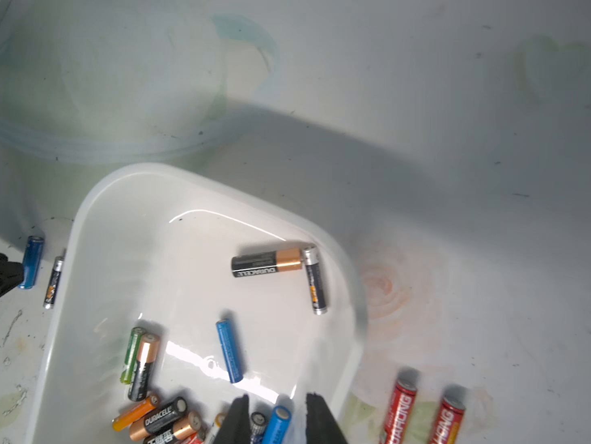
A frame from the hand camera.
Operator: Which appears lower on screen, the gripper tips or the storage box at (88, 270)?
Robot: The gripper tips
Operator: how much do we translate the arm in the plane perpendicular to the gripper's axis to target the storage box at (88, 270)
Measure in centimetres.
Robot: Left: 11.0 cm and up: 0.4 cm
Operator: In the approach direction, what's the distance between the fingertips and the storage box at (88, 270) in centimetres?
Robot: About 7.8 cm
